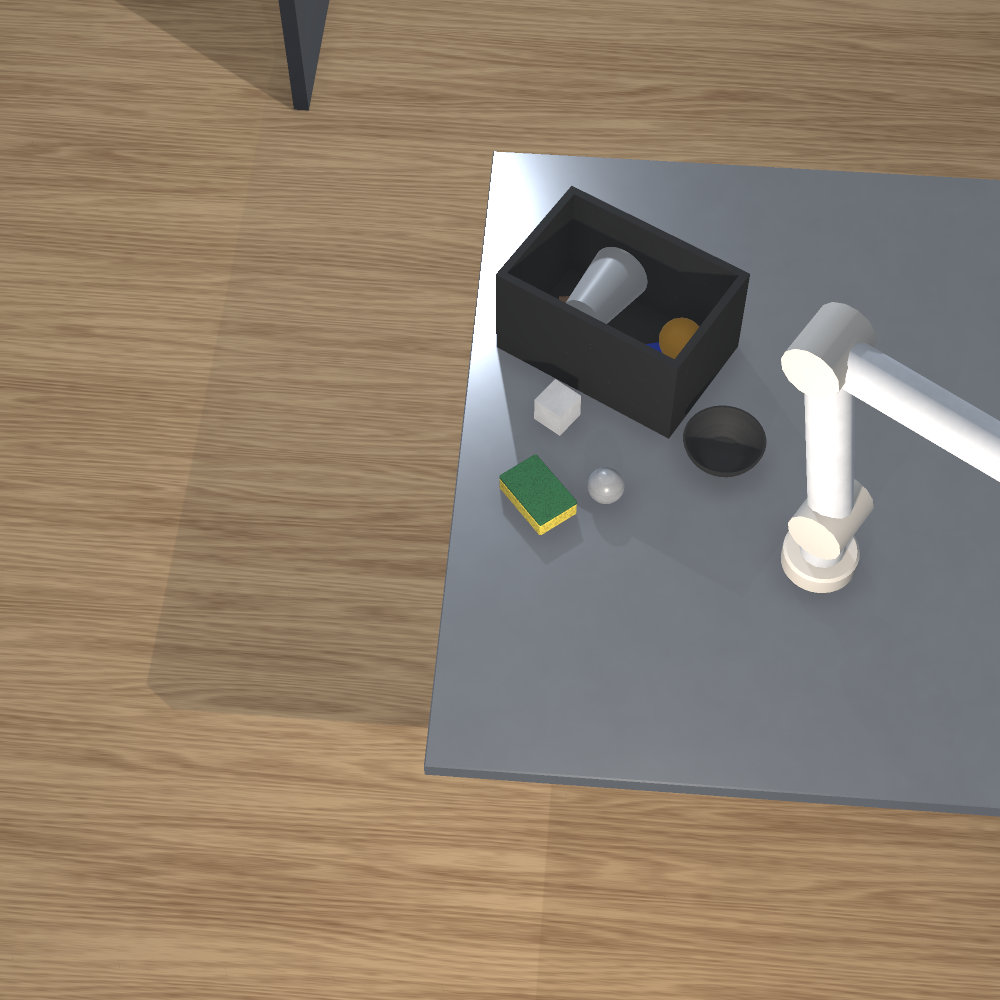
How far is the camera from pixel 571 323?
8.544ft

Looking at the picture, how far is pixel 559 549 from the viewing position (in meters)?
2.581

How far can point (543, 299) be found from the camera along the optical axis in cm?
260.1

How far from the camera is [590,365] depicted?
265.6cm

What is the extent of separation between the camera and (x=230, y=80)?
4.183m

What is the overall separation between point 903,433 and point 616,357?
0.440 meters

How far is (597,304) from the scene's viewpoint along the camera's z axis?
2664 mm

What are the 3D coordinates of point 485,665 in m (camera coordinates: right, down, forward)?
(-0.019, 0.222, 2.485)

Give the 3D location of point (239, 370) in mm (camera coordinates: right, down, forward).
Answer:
(-527, -262, 3750)

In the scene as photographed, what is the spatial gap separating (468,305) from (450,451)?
36.4 cm

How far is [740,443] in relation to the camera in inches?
104.97

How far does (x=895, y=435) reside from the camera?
2.679 meters

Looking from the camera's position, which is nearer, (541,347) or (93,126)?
(541,347)

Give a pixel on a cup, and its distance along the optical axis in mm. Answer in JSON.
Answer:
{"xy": [609, 284], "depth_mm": 2680}

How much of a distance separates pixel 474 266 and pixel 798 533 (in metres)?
1.589

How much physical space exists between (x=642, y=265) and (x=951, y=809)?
0.902 m

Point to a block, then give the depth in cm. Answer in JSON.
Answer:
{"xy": [557, 407], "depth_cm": 265.1}

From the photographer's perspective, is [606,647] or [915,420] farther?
[606,647]

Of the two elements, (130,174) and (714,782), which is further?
(130,174)
